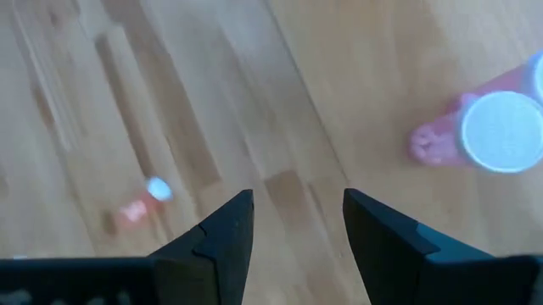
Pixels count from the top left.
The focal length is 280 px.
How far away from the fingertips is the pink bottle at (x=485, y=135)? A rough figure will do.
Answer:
about 7 cm
